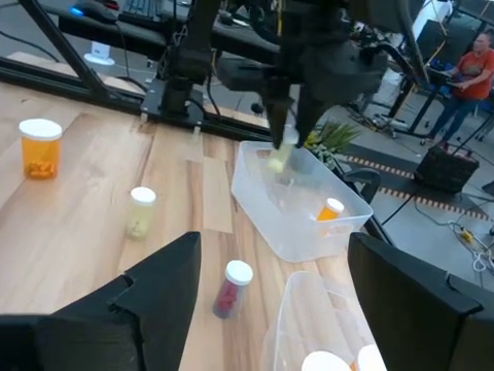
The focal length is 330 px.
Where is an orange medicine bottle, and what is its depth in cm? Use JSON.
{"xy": [40, 130], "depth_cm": 39.5}
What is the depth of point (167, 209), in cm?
45.6
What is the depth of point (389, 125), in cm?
469.1
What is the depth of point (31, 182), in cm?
41.1
